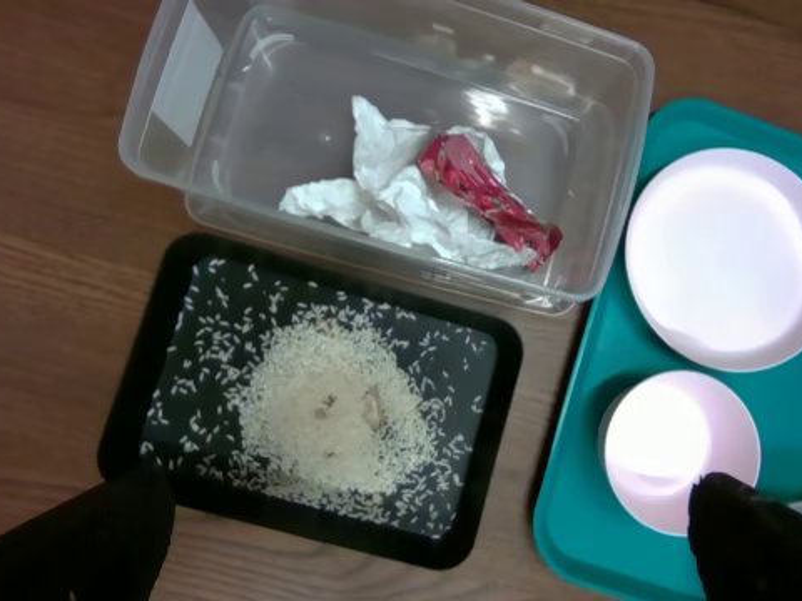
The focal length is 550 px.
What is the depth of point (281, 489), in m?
0.413
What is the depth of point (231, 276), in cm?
42.4
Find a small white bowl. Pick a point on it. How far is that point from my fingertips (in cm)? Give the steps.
Where the fingertips would meet: pixel (428, 494), depth ≈ 9.5 cm
Small white bowl: pixel (679, 434), depth ≈ 44.6 cm
Ahead = object depth - fingertip depth = 44.6 - 9.5 = 35.1 cm
Right of the fingertips ≈ 20.3 cm
Down from the fingertips ≈ 7.6 cm
Total distance = sqrt(ahead^2 + right^2 + down^2) = sqrt(35.1^2 + 20.3^2 + 7.6^2) = 41.3 cm
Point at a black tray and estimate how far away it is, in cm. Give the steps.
Position in the image: (438, 551)
Edges: (132, 351), (495, 455)
Span in the image = sqrt((495 - 132)^2 + (455 - 351)^2) = 378 px
True span ≈ 28.7 cm
Depth = focal length * true span / span in the image = 550 * 28.7 / 378 = 41.8 cm
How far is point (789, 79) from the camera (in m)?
0.493
